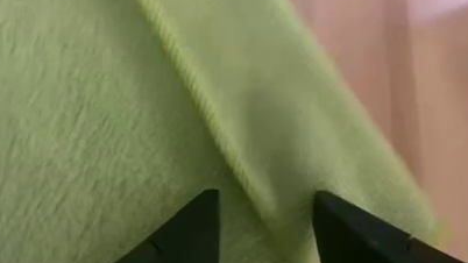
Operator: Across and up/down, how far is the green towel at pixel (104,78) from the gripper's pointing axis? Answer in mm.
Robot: Left 53 mm, then up 33 mm
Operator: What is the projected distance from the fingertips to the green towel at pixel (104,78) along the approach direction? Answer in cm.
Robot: 1.9 cm
